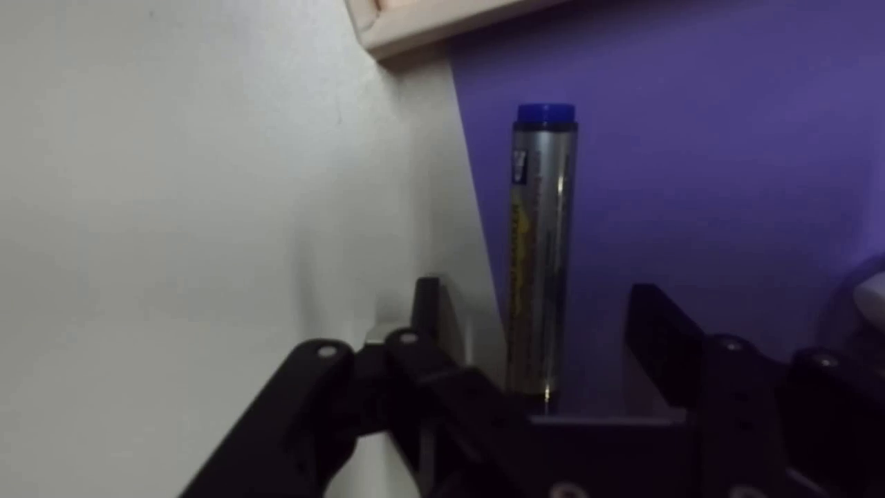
* **the marker tip-to-tip length:** 0.09 meters
* **straight-line distance the marker at pixel (543, 263) to the purple mat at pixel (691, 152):** 0.06 meters
